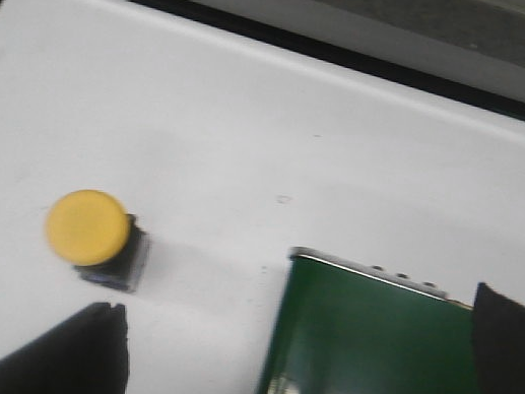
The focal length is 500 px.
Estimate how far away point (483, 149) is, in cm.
36.5
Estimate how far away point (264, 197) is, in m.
0.333
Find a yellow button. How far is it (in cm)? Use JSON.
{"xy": [87, 224], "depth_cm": 24.3}
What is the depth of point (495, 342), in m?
0.105
